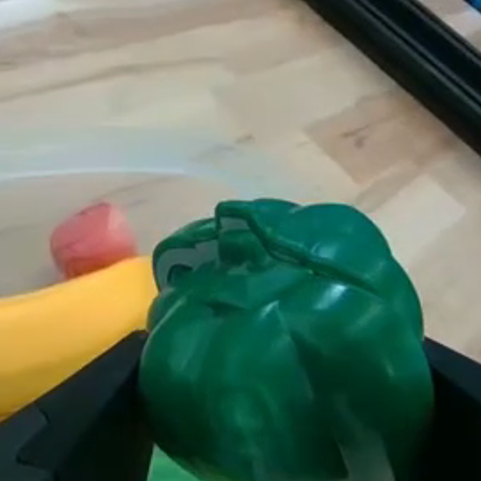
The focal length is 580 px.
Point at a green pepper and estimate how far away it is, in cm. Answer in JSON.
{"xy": [290, 364], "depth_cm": 7.9}
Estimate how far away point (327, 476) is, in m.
0.081
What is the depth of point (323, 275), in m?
0.087
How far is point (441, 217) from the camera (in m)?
0.306
